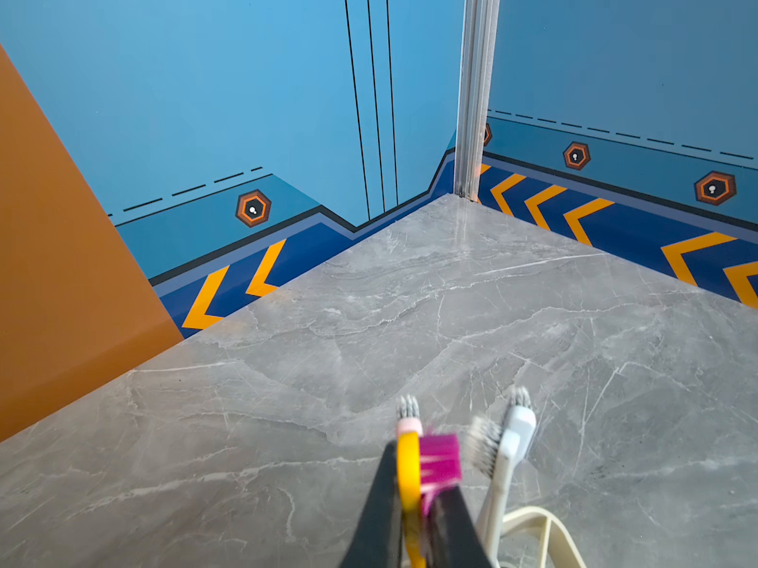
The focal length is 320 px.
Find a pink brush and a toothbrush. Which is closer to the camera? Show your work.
Pink brush: pixel (440, 453), depth ~ 8.3 cm
Toothbrush: pixel (498, 445), depth ~ 10.4 cm
Depths: 8.3 < 10.4
Closer: pink brush
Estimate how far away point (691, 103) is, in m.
0.44
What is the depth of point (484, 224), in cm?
60.3
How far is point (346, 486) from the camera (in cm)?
27.4
